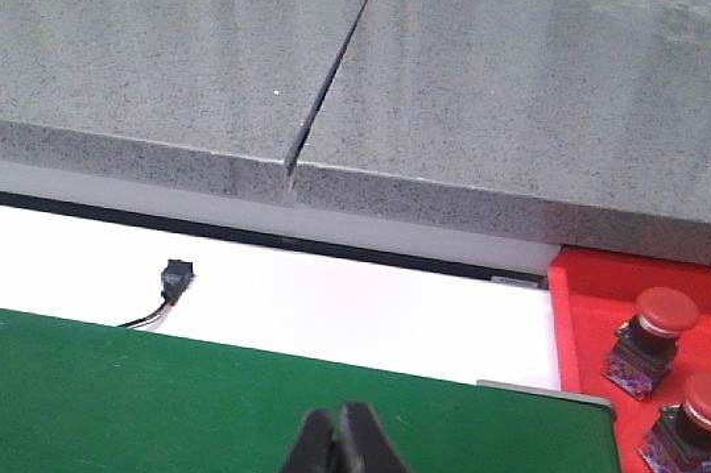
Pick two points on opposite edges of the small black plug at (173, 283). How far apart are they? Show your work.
Actual size ≈ 3.5 cm
Endpoints: (165, 300), (184, 262)
Size in pixels = √((184 - 165)² + (300 - 262)²) = 42 px
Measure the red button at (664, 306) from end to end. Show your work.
Actual size ≈ 3.4 cm
Endpoints: (648, 290), (687, 329)
Size in pixels = √((687 - 648)² + (329 - 290)²) = 55 px
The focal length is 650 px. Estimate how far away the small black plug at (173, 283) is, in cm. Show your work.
Depth = focal length × actual size / size in pixels = 650 × 3.5 / 42 = 54.2 cm
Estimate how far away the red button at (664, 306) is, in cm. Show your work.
Depth = focal length × actual size / size in pixels = 650 × 3.4 / 55 = 40.2 cm
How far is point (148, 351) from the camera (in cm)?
38.0
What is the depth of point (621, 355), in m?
0.450
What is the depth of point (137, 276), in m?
0.530
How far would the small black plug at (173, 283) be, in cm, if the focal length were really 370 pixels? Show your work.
Depth = focal length × actual size / size in pixels = 370 × 3.5 / 42 = 30.8 cm
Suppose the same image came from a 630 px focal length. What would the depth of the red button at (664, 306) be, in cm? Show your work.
Depth = focal length × actual size / size in pixels = 630 × 3.4 / 55 = 38.9 cm
